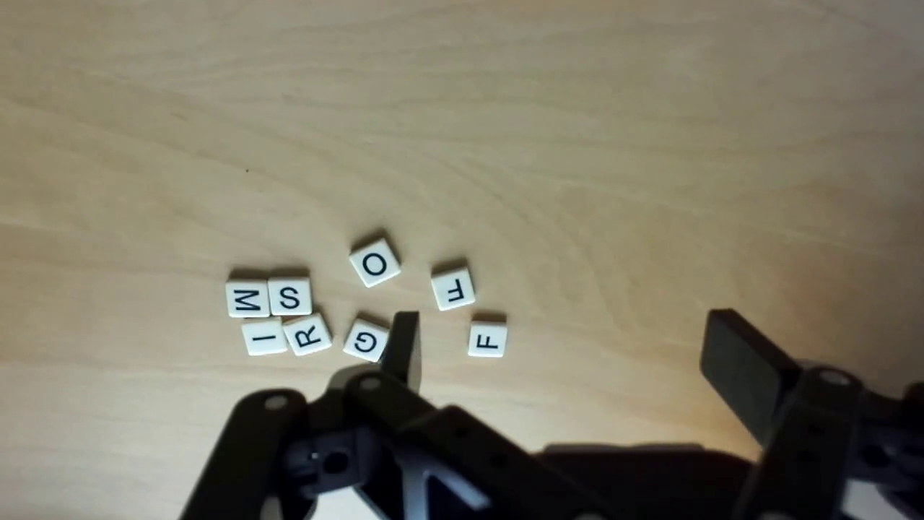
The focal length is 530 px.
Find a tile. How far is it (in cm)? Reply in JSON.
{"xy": [245, 291], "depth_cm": 24.7}
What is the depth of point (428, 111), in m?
0.228
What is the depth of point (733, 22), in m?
0.225
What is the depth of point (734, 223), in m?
0.262
